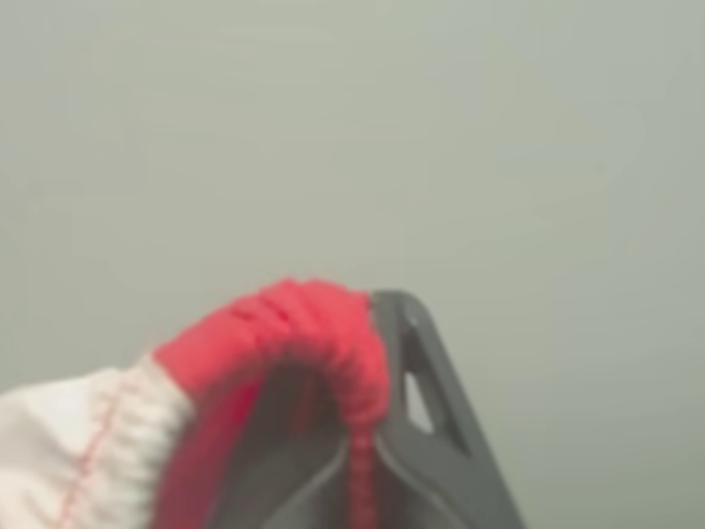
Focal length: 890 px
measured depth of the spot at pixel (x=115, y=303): 71cm
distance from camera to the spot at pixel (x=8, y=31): 65cm
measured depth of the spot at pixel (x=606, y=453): 74cm
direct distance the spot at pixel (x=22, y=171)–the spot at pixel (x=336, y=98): 24cm
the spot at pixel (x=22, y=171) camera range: 68cm
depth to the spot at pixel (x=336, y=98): 66cm
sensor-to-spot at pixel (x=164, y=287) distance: 70cm
